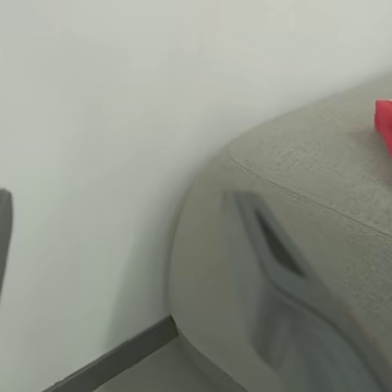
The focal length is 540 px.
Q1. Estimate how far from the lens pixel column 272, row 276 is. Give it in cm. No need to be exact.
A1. 9 centimeters

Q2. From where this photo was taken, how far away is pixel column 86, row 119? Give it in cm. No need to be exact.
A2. 49 centimeters

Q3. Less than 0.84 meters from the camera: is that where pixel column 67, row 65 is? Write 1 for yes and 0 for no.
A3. 1

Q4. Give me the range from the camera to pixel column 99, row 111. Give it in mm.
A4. 497 millimeters

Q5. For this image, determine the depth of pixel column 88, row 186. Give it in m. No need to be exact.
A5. 0.53 meters

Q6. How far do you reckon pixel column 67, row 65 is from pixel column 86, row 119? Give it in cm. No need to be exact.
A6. 6 centimeters

